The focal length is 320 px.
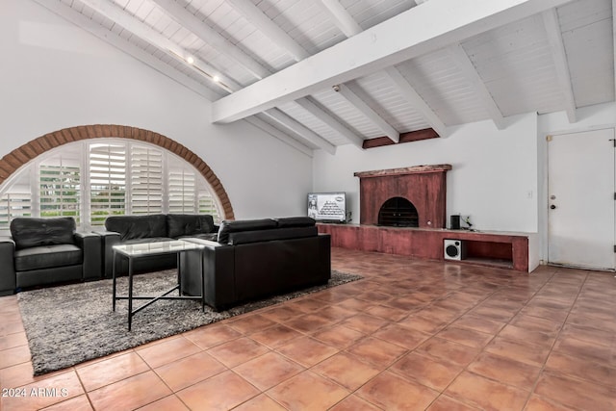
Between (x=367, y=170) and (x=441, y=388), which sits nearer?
(x=441, y=388)

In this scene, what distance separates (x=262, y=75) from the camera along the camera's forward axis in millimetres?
5098

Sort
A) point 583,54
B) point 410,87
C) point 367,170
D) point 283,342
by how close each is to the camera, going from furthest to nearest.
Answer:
1. point 367,170
2. point 410,87
3. point 583,54
4. point 283,342

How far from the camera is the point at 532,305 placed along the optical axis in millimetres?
3105

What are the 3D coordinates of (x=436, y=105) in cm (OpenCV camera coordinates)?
(215, -168, 532)

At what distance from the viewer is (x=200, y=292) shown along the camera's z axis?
3008 mm

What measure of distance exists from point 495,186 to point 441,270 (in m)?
1.94

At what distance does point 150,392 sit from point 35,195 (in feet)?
14.0

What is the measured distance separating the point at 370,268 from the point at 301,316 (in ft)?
7.38

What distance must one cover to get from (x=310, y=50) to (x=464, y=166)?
3411 mm

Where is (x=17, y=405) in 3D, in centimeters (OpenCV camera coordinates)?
(-142, 98, 155)

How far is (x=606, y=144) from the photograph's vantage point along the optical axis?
4559 millimetres

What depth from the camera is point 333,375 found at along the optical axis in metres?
1.83

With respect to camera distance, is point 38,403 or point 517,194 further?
point 517,194

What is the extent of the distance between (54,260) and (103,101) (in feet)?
8.56

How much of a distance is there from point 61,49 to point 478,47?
5705 mm

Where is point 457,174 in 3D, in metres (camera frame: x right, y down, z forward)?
(2.74, -0.56, 5.82)

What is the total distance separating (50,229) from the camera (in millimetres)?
4156

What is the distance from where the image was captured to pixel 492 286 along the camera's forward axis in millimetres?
3797

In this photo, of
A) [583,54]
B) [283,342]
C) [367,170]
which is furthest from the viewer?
[367,170]

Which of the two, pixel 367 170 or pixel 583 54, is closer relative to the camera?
pixel 583 54

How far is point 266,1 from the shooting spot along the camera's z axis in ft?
12.4

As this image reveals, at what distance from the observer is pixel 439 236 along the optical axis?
17.8 feet
